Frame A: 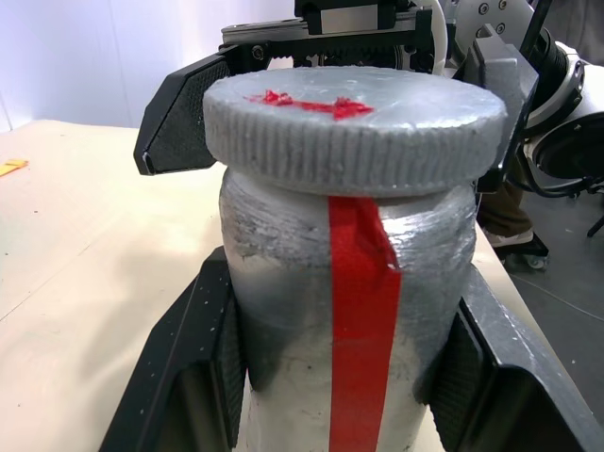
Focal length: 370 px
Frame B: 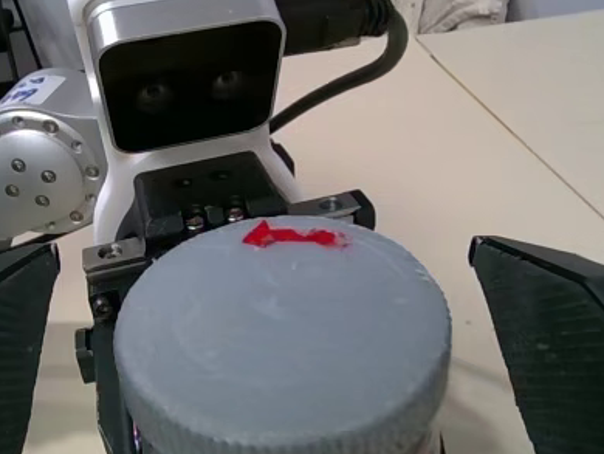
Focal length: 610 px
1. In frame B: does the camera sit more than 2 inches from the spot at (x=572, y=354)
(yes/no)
yes
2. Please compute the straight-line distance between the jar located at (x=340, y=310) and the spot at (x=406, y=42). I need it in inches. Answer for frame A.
3.8 inches
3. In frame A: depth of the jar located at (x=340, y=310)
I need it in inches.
2.3 inches
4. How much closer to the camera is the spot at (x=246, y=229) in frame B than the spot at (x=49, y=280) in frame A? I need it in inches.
8.1 inches
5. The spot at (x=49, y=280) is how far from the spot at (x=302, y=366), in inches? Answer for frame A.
12.6 inches
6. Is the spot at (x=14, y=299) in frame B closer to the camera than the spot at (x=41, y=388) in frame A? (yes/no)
yes
